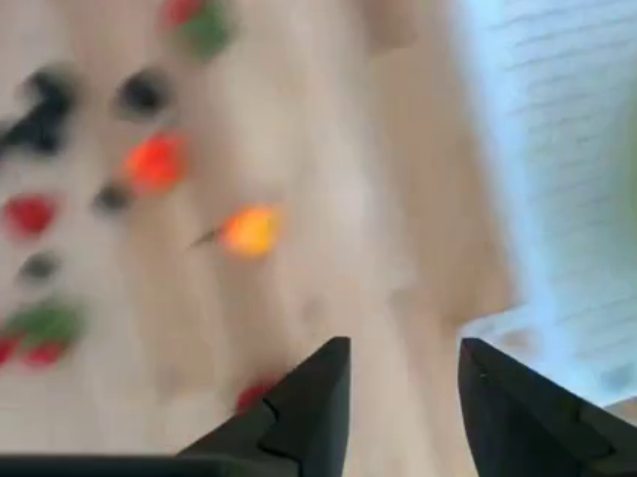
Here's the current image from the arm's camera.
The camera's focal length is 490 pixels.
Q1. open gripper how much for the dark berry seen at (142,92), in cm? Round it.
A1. 3 centimeters

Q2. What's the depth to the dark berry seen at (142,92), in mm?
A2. 288 millimeters

